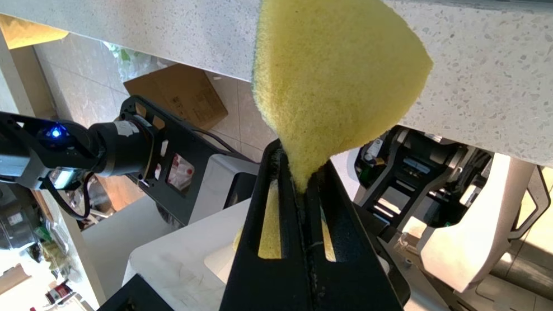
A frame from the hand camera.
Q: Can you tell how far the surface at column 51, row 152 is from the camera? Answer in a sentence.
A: That's 0.429 m.
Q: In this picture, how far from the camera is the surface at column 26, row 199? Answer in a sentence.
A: The surface at column 26, row 199 sits about 1.315 m away.
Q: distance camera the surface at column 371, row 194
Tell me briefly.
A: Roughly 0.979 m.
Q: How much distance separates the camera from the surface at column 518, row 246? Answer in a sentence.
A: The camera is 1.142 m from the surface at column 518, row 246.
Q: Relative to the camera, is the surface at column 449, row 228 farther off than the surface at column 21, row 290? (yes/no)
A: No
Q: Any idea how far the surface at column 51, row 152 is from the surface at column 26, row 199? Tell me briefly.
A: ~1.125 m
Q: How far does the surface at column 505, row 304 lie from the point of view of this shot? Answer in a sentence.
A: It's 1.090 m away.
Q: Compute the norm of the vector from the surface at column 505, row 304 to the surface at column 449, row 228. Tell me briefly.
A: Around 0.333 m.
